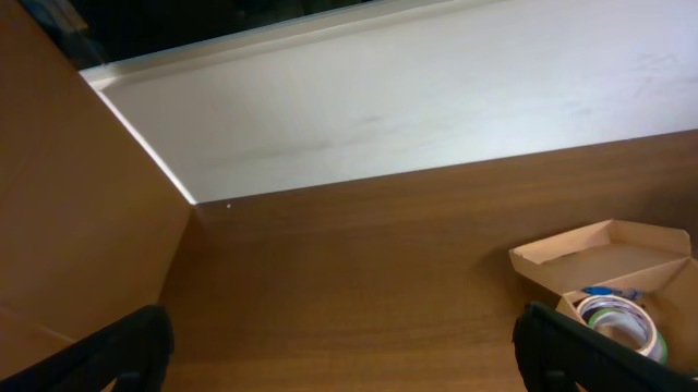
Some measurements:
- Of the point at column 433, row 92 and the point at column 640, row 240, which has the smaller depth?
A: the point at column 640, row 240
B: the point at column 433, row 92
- A
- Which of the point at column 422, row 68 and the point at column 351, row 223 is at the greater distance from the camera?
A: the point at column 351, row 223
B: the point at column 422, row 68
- A
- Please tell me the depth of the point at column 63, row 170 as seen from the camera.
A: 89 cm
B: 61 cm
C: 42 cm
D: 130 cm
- B
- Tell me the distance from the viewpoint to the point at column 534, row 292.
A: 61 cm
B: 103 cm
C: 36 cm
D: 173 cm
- A
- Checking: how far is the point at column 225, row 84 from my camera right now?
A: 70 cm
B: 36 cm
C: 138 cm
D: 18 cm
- A
